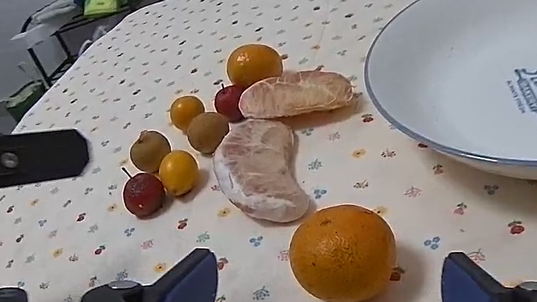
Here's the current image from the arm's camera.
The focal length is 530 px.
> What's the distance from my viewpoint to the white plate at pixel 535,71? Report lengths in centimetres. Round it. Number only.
30
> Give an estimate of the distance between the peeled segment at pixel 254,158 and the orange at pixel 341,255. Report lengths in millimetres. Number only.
108
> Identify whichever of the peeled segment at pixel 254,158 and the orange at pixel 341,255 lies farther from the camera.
peeled segment
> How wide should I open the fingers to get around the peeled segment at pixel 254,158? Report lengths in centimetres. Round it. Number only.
4
